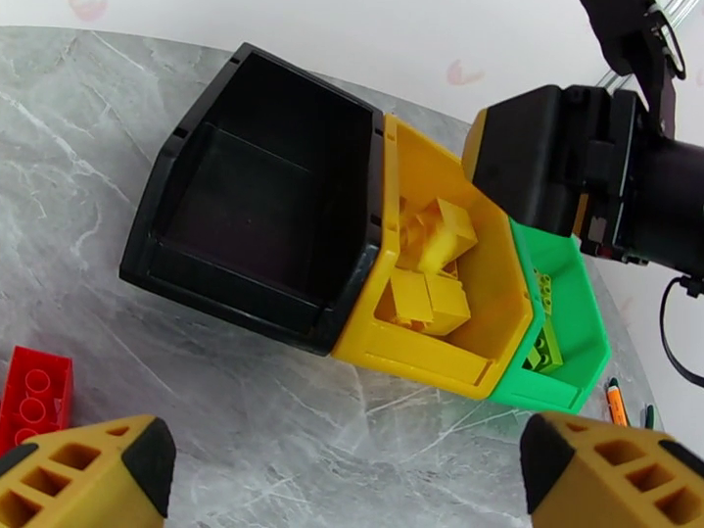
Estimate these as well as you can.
the yellow bin at column 415, row 350 lateral offset from the gripper axis: Right: 1.5 in.
fingertip-to-black bin at column 254, row 217 lateral offset: Left: 2.6 in.
the green bin at column 582, row 325 forward distance from tips along the approach axis: 7.5 in.
the green bin at column 582, row 325 horizontal offset from tool tip: Right: 8.3 in.
